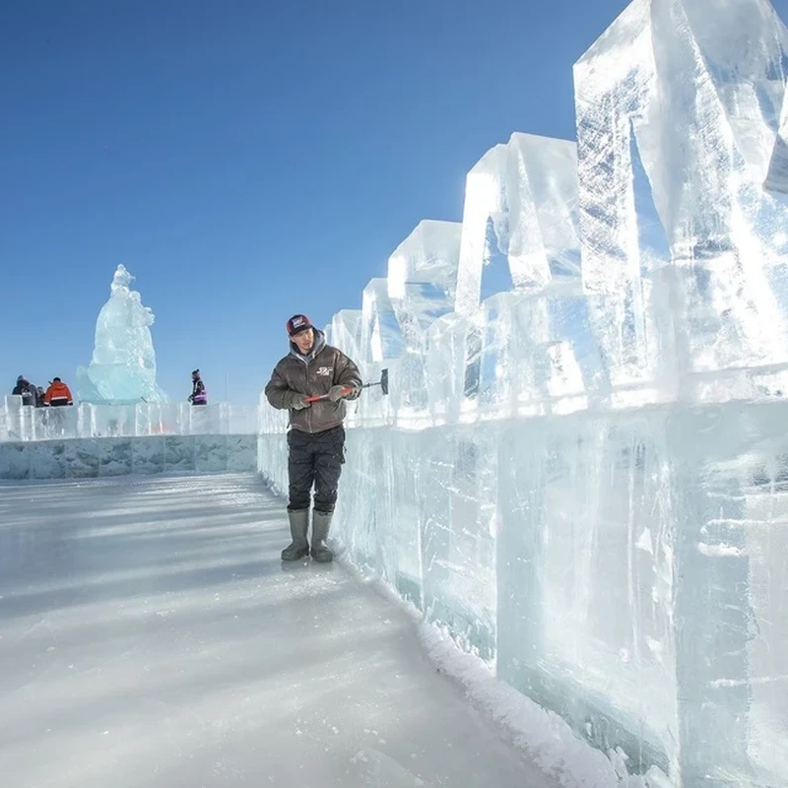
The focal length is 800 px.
### what length is the large ice block at x=482, y=226
approx. 0.82 metres

### Please tell me the depth of the large ice block at x=482, y=226 as seen from the camera.
approx. 3.83 metres

